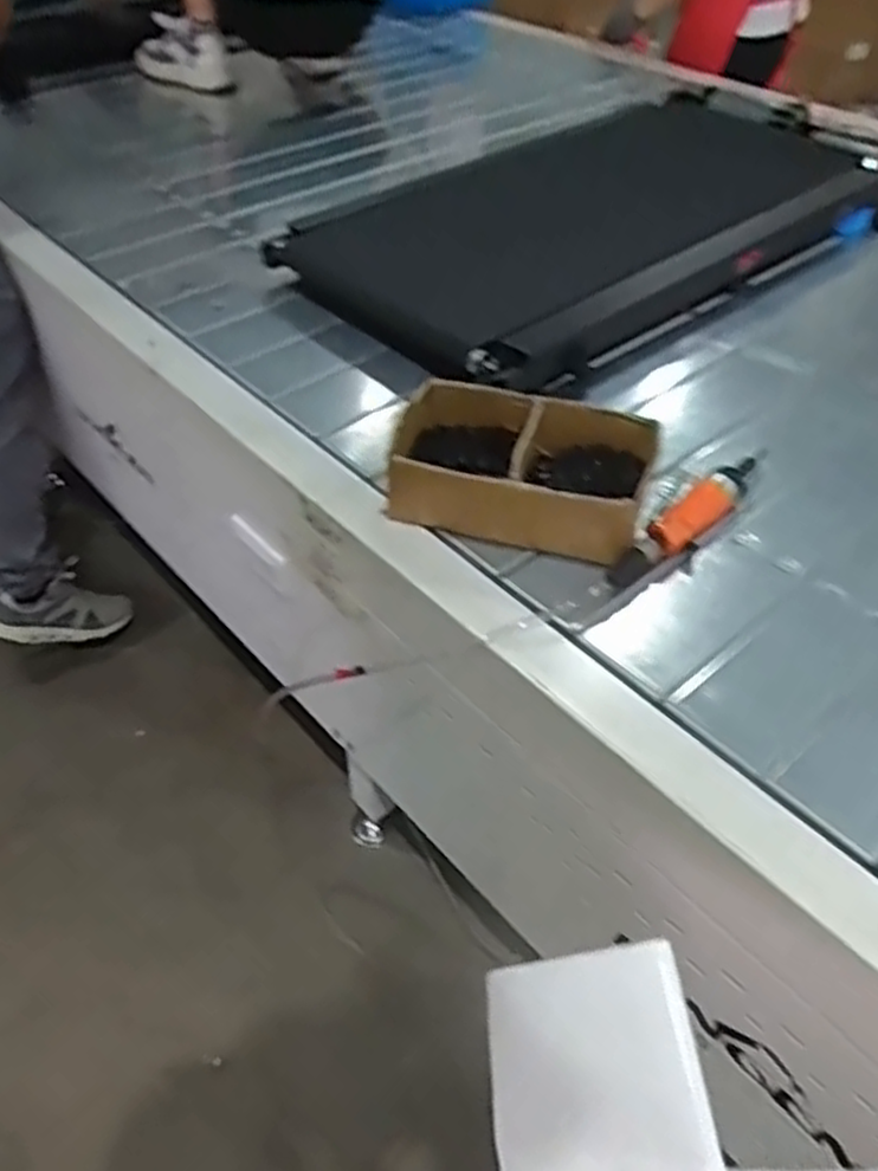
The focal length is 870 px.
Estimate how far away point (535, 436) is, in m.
0.863
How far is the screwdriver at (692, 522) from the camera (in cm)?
88.7
